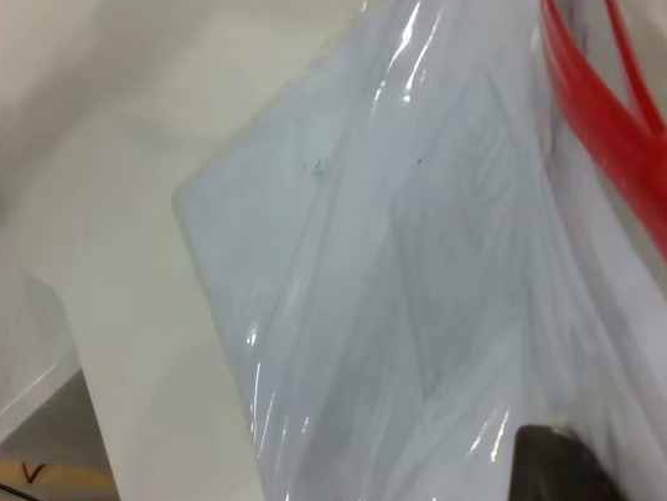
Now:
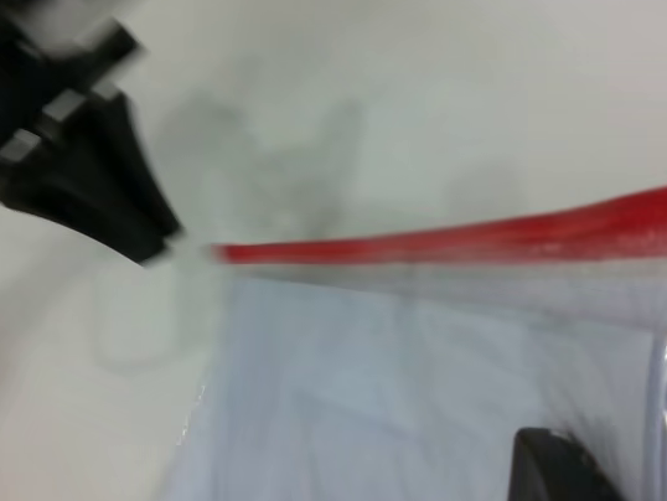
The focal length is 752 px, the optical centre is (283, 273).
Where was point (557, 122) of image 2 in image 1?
out of view
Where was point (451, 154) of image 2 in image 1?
out of view
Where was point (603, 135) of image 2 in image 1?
out of view
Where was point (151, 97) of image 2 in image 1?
out of view
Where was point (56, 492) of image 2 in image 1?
[261, 207]
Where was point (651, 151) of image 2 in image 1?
out of view
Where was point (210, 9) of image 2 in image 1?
out of view
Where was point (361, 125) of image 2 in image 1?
out of view
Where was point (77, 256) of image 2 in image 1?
out of view
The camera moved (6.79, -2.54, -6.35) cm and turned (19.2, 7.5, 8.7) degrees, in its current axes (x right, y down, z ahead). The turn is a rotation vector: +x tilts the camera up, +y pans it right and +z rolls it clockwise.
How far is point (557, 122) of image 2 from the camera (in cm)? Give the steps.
In image 1: out of view, so can't triangulate
Depth by eye: about 32.3 cm
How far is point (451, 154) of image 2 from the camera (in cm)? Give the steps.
In image 1: out of view, so can't triangulate
Depth by eye: about 35.0 cm
